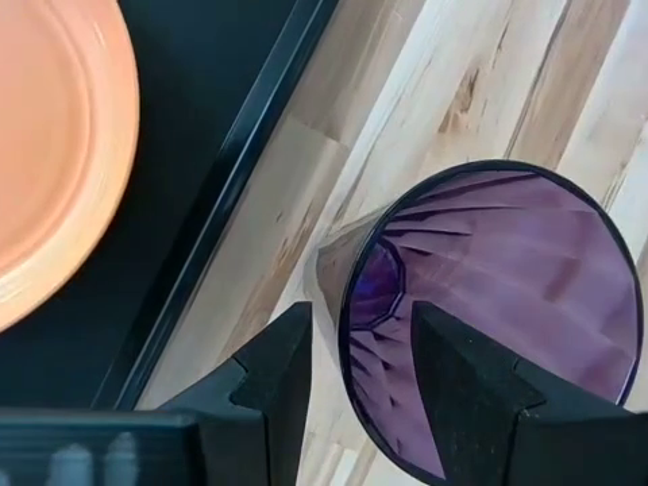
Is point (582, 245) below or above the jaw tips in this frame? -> above
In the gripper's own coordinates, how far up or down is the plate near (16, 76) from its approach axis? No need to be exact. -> 6 centimeters up
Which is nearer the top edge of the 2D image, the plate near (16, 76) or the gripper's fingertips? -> the plate near (16, 76)
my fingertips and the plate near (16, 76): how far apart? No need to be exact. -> 23 centimeters
